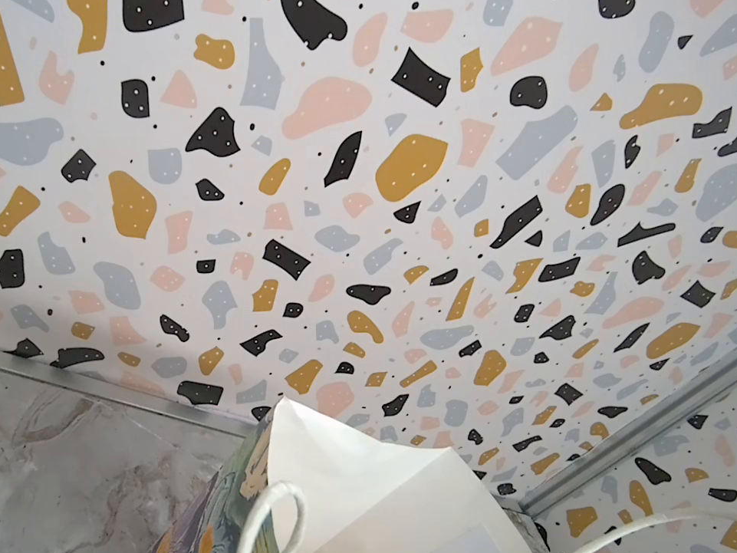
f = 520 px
Operator: How far into the scene is point [90, 205], counting from the camera?
Robot: 40.8 cm
Operator: So how far away from us is point [636, 317] in this picture?
Robot: 76.1 cm
Operator: nearer the camera? point [538, 101] or point [656, 183]
Robot: point [538, 101]
